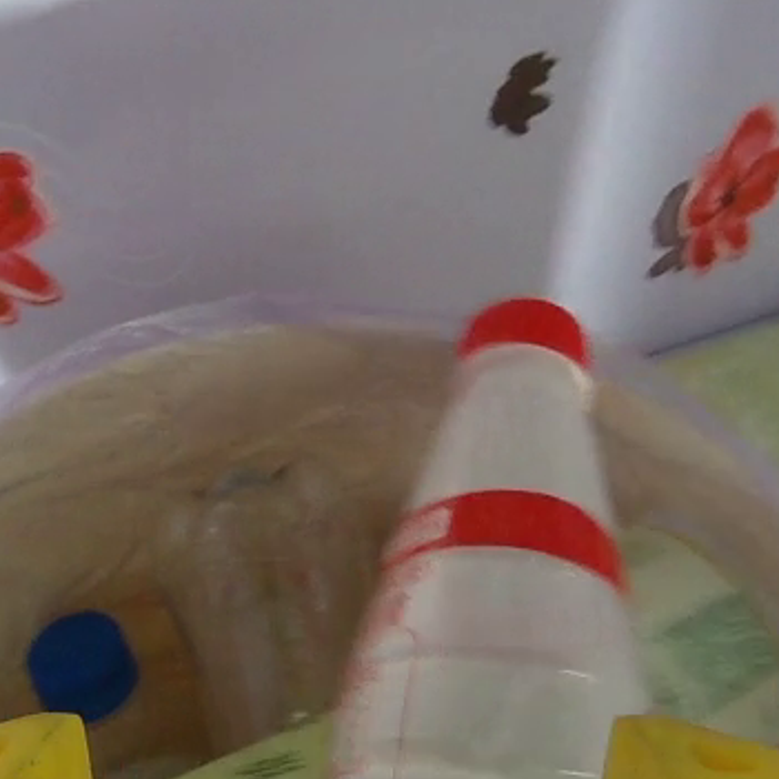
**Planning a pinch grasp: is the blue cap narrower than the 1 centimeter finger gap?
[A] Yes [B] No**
B

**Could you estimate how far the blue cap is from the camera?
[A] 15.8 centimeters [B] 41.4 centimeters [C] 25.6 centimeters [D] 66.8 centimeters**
C

